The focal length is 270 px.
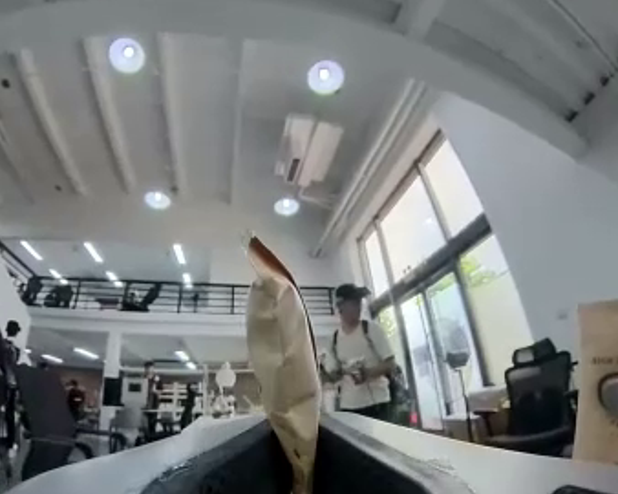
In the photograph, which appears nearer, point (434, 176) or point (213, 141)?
point (434, 176)

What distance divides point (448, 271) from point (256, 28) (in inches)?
146.43

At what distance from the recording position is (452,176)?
3.803 m

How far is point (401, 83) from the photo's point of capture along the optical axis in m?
4.341

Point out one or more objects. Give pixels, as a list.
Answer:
- flat tan packet [289,363]

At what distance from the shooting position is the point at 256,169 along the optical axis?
6.023 m

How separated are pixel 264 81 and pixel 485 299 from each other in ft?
15.521

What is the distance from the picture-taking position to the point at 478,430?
1973 millimetres

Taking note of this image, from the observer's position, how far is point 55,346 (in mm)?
4906

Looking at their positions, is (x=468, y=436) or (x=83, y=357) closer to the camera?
(x=468, y=436)

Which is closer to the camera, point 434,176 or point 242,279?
point 434,176

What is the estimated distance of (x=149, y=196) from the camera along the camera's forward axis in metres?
5.014

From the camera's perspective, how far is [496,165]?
2714 mm

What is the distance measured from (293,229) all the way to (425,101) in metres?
4.278

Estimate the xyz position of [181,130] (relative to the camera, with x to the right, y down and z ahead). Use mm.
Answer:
(-2504, -2384, 5087)

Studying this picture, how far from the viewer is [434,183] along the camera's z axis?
13.842ft

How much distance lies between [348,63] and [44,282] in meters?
7.985

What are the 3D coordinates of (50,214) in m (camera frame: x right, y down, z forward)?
(-6.144, -0.939, 5.101)
